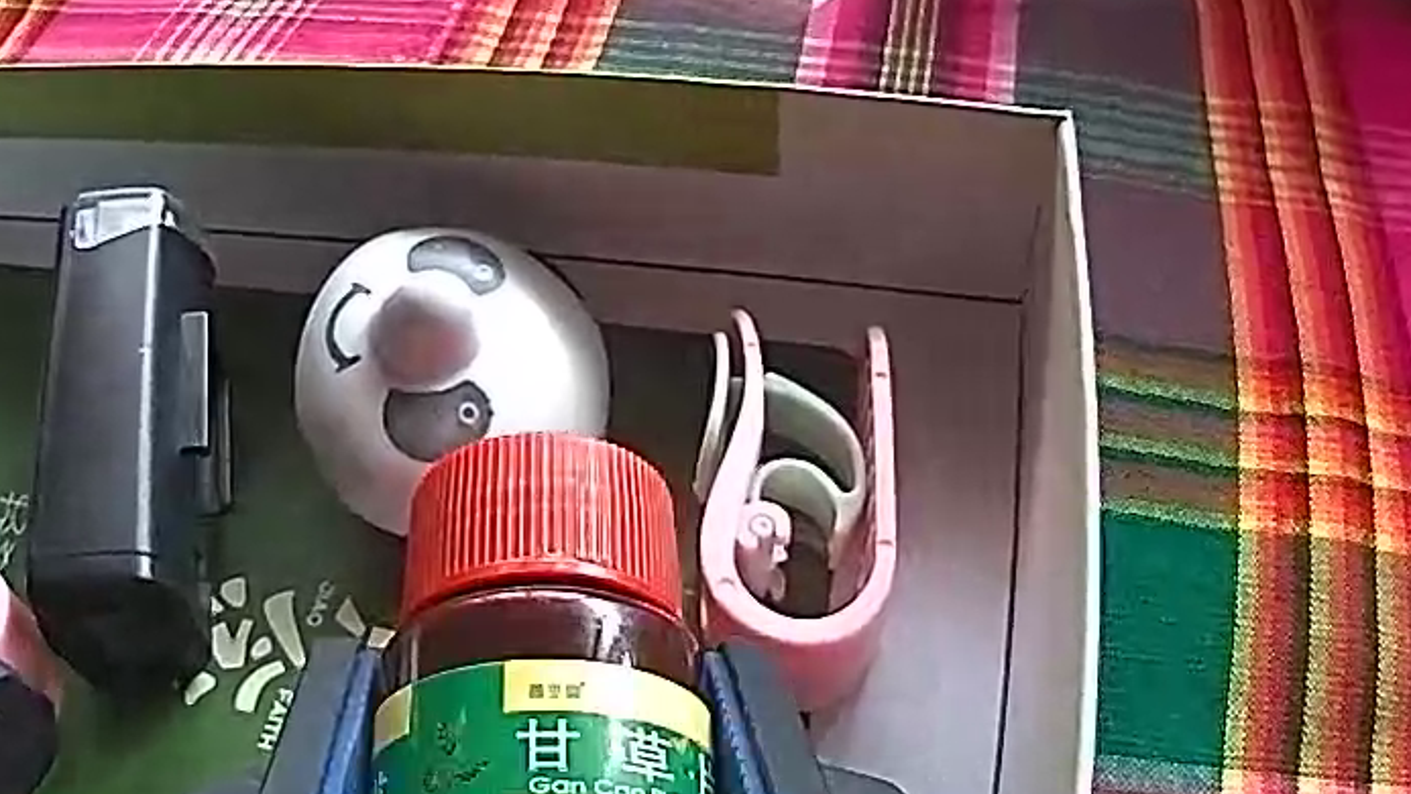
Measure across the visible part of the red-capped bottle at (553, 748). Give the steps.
True span ≈ 2.9 cm
Edges: (371, 748), (707, 748)
Span in the image = 707 − 371 = 336 px
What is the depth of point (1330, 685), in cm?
12.7
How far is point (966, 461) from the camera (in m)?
0.154
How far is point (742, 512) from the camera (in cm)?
13.5
